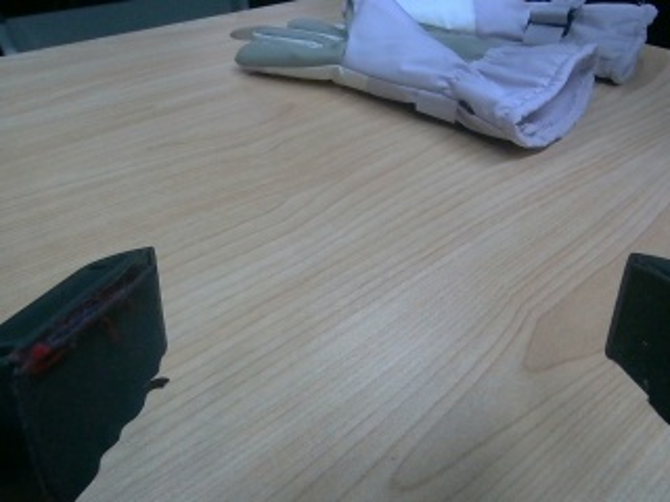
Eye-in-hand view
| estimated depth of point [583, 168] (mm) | 243 |
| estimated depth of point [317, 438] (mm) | 131 |
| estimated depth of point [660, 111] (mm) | 294 |
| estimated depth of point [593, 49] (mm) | 276 |
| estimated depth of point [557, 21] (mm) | 327 |
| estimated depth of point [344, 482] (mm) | 122 |
